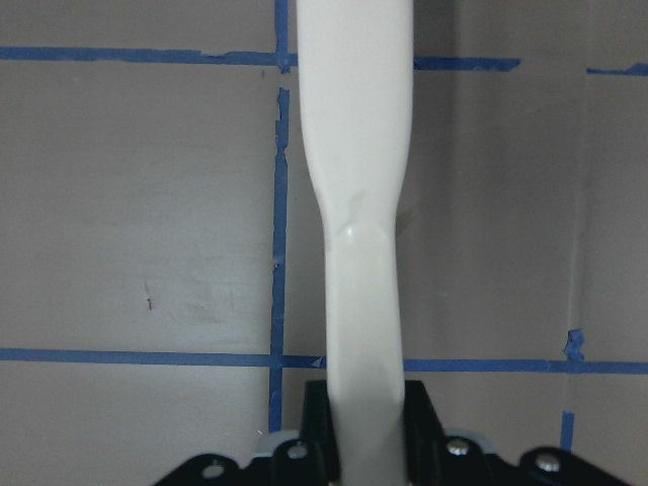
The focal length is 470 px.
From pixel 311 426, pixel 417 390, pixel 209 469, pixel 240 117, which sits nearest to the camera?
pixel 209 469

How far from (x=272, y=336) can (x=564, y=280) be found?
23.9 cm

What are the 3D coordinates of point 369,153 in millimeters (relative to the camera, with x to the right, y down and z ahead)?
(13, -28, 142)

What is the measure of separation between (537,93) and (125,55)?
1.054ft

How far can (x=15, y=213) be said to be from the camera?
1.213ft

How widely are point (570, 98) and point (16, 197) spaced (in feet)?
1.450

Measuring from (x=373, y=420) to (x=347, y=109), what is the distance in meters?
0.092

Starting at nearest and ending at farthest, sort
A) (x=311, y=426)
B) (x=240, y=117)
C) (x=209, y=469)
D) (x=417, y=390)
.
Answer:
(x=209, y=469), (x=311, y=426), (x=417, y=390), (x=240, y=117)

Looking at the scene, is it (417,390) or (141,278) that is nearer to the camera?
(417,390)

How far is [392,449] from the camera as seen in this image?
0.137m

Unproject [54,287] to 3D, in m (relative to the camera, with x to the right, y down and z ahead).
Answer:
(-0.218, 0.034, 0.374)

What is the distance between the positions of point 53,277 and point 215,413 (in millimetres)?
169

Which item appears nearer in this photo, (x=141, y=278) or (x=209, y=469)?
(x=209, y=469)

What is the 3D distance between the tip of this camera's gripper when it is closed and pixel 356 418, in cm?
2.5

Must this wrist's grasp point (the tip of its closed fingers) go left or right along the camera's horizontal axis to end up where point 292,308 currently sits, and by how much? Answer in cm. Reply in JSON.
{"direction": "left", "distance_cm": 4.0}

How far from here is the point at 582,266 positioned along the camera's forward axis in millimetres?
376

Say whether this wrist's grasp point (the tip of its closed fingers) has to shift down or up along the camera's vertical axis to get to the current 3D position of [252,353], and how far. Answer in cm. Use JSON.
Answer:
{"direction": "down", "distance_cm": 3.1}

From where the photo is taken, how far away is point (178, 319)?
0.377 meters

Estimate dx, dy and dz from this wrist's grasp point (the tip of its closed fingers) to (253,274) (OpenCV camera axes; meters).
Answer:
(-0.071, -0.033, 0.215)

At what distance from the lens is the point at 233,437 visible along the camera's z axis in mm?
385

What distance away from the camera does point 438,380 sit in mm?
382

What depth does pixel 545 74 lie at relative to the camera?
0.366 meters

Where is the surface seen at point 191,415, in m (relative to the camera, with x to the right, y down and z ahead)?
(-0.110, 0.139, 0.383)

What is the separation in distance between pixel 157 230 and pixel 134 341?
0.092 metres

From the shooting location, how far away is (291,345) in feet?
1.245

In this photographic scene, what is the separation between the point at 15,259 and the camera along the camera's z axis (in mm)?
372

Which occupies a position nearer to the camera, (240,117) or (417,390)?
(417,390)
